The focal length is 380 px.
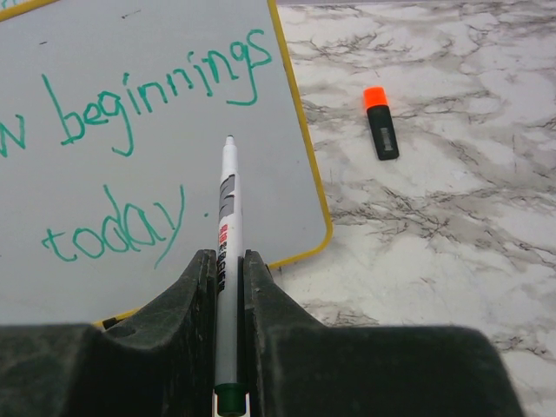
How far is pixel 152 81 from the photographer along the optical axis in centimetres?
28.9

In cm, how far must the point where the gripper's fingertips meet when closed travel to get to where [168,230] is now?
20.9

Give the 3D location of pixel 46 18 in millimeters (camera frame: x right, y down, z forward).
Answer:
(-168, -138, 258)

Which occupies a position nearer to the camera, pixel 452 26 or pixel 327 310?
pixel 327 310

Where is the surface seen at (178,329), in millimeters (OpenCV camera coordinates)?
(-19, 23, 71)

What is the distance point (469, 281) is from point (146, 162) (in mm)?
325

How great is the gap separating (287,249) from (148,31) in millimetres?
224

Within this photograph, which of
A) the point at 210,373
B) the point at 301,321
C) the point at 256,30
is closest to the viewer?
the point at 301,321

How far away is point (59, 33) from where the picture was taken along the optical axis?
0.26m

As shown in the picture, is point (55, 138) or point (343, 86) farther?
point (343, 86)

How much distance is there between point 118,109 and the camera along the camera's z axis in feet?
0.96

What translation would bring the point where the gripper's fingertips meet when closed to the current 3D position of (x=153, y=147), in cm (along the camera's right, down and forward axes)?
(-8.7, -7.1, 16.0)

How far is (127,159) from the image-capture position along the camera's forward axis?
30.8cm

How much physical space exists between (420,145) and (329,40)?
22.8 cm

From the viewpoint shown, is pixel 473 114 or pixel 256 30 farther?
pixel 473 114

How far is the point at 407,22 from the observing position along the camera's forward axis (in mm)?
577

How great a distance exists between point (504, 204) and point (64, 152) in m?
0.43

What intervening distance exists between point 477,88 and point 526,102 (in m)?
0.06

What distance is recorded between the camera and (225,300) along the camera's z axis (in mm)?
121

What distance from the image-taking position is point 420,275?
38.8 centimetres

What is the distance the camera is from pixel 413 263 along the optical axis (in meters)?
0.40

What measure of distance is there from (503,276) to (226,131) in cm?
30.0

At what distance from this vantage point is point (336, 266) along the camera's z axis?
399mm

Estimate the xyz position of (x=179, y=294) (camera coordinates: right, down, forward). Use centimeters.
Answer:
(-2.5, 2.2, 9.4)

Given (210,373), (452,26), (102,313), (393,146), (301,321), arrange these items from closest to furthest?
(301,321), (210,373), (102,313), (393,146), (452,26)

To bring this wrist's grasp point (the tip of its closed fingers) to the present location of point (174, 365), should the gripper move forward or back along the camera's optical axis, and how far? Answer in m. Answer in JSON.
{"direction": "back", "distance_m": 0.089}

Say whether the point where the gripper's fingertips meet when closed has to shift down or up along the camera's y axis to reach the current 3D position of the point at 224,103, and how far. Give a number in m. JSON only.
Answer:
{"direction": "up", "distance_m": 0.105}
